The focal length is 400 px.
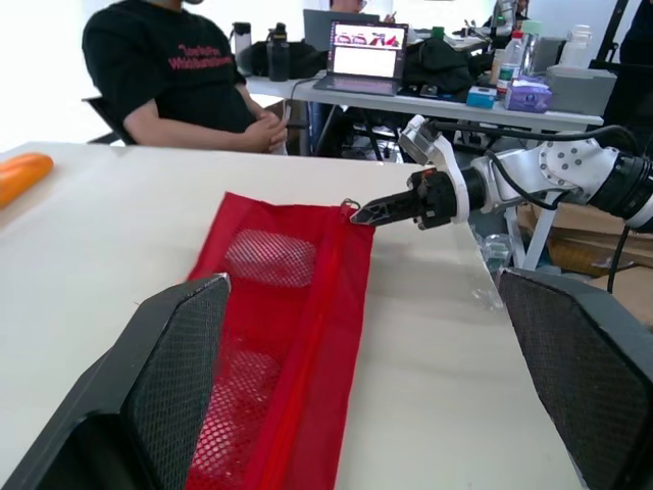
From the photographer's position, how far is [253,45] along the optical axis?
1463 mm

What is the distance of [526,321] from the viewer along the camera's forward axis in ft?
0.297

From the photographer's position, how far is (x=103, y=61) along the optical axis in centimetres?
85.6

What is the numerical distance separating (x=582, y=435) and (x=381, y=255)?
38.0 cm

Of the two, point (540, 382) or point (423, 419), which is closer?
point (540, 382)

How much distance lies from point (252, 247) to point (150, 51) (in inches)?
30.01

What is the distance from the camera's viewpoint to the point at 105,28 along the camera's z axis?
33.77 inches

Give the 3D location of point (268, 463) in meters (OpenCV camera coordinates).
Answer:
(-0.035, 0.129, 0.238)

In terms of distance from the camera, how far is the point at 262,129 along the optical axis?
3.383 ft

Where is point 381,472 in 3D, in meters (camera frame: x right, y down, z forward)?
(0.034, 0.142, 0.253)

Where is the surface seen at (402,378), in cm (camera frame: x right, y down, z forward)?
(5.9, 10.3, 31.6)

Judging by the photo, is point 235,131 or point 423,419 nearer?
point 423,419

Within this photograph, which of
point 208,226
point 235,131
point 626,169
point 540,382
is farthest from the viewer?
point 235,131

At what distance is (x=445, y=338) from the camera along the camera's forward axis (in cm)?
35.5

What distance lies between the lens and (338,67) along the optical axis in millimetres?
1531

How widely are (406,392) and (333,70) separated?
1.467 m

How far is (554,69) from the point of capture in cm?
125.9

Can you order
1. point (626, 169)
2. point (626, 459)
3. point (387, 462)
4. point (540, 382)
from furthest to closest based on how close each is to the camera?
point (626, 169)
point (387, 462)
point (540, 382)
point (626, 459)

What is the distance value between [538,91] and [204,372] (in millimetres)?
1399

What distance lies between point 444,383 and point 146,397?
11.54 inches

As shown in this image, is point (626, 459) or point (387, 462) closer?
point (626, 459)

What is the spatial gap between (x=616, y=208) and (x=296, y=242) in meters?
0.312

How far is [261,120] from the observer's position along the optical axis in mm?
1049
